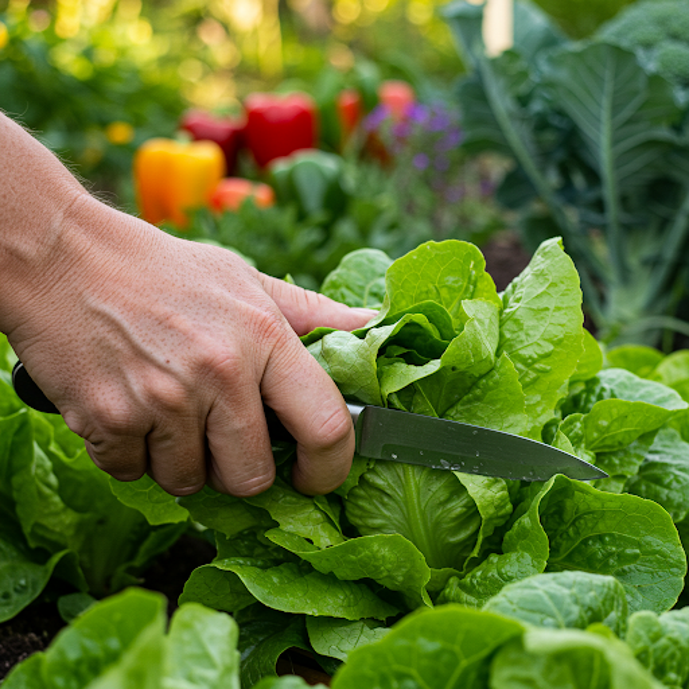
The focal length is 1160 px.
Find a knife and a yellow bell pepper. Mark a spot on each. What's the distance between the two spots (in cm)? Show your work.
Knife: pixel (416, 443), depth ~ 44.8 cm
Yellow bell pepper: pixel (175, 178), depth ~ 95.1 cm
Gap across the image ~ 24.1 cm
Depth gap = 95.1 - 44.8 = 50.3 cm
Total distance = sqrt(gap across the image**2 + depth gap**2) = sqrt(24.1**2 + 50.3**2) = 55.8 cm
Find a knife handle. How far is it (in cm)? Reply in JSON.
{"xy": [47, 407], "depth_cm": 45.9}
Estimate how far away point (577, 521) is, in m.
0.455
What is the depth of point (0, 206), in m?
0.421
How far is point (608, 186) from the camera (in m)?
0.803
